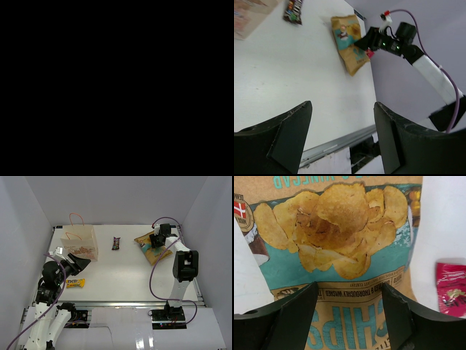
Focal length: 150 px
[request] what's the forward distance to the small red packet at 456,290 from the fingertips along the gripper's pointing direction
Report lengths in metres.
[reply] 0.043m ahead.
[request] My fingers vs the small red packet at 456,290: how far apart, left to right in metres?
[reply] 0.168m to the right to line up with the small red packet at 456,290.
